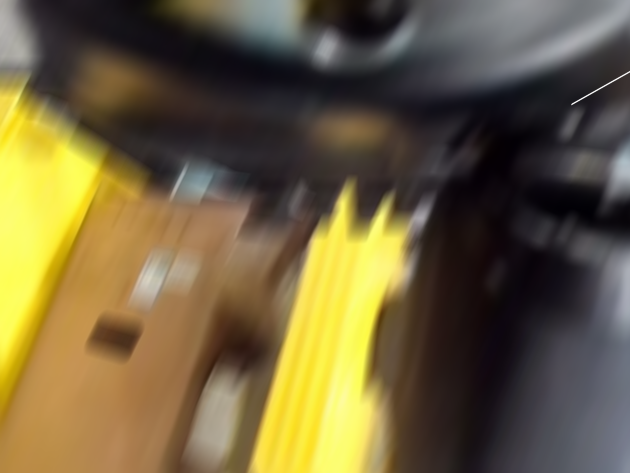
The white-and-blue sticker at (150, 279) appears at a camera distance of 0.526m.
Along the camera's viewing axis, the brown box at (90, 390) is 0.499m out.
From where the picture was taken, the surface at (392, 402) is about 0.083m away.
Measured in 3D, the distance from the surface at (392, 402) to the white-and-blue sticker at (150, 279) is 0.515m.
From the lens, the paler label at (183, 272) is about 0.510m away.
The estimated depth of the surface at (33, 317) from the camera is 0.554m.
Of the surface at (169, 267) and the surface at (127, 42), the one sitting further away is the surface at (169, 267).
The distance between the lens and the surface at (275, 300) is 0.448m.
